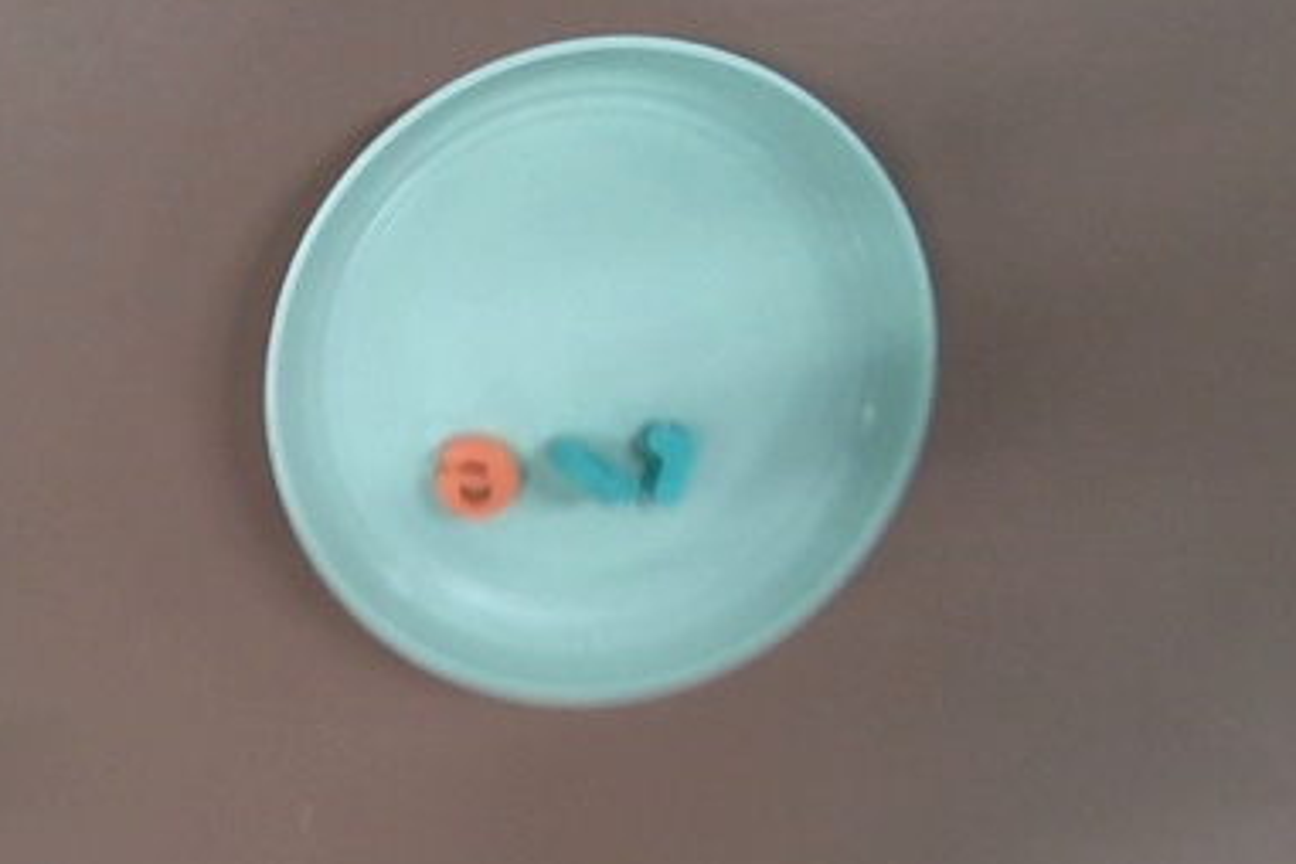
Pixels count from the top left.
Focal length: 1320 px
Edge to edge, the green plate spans 197 mm.
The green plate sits 386 mm from the camera.
